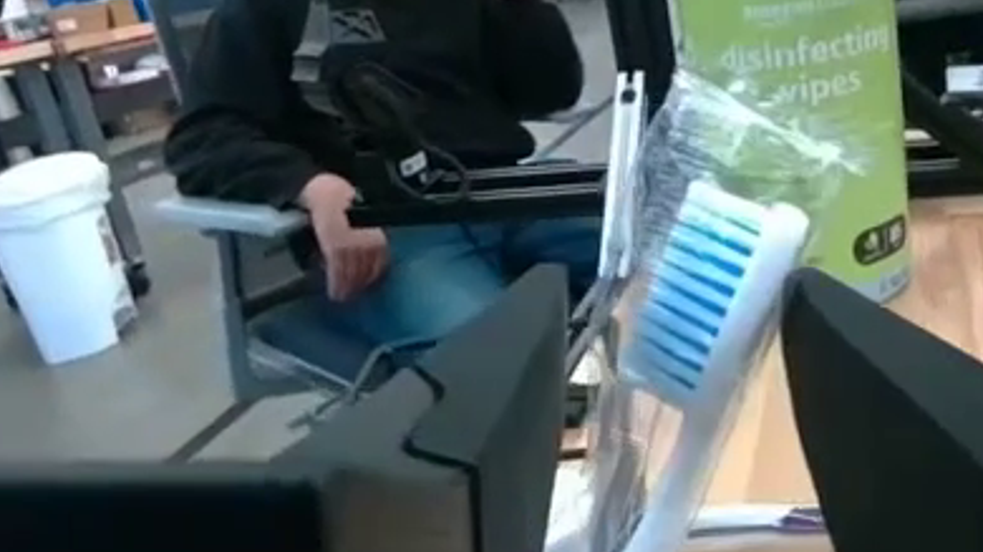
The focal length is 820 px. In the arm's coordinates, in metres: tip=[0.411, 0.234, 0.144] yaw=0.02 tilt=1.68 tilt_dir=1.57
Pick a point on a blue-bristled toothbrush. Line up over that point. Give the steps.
Blue-bristled toothbrush: pixel (701, 323)
Spot straight below the gripper: (677, 298)
Offset right in the picture: about 0.002 m
Offset up in the picture: about -0.003 m
Picture right, in the arm's axes = (cos(yaw), sin(yaw)) = (cos(0.02), sin(0.02)) = (1.000, 0.020)
Picture up, in the arm's axes = (-sin(yaw), cos(yaw)) = (-0.020, 1.000)
Move = offset right * picture right + offset up * picture up = 0.002 * (1.000, 0.020) + (-0.003) * (-0.020, 1.000) = (0.002, -0.003) m
Goal = tip + move = (0.411, 0.234) + (0.002, -0.003) = (0.413, 0.231) m
Length of the move = sqrt(0.002^2 + (-0.003)^2) = 0.004 m
Lined up to begin with (within 0.02 m)? 0.004 < 0.02, so yes
